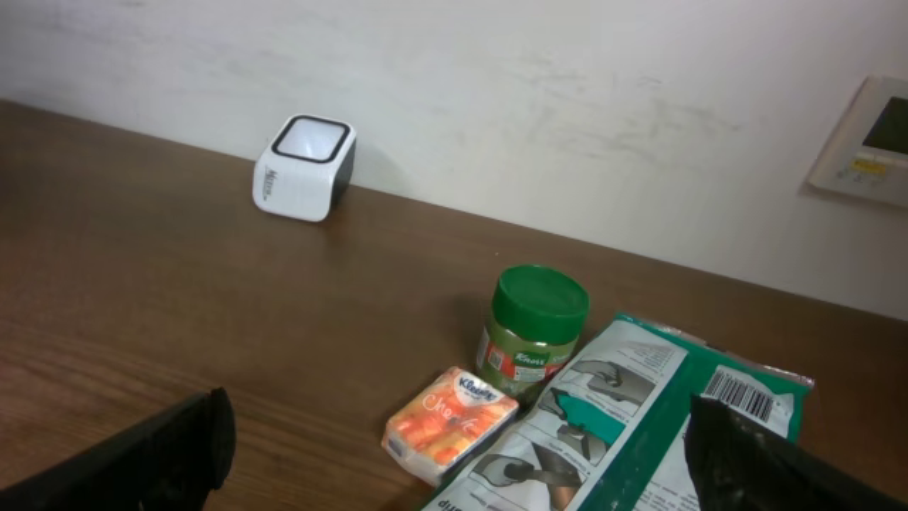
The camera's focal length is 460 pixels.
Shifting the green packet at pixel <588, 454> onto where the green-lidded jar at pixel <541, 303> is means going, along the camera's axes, 14 mm to the left, 77 mm up and 58 mm forward.
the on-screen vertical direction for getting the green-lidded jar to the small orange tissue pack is down
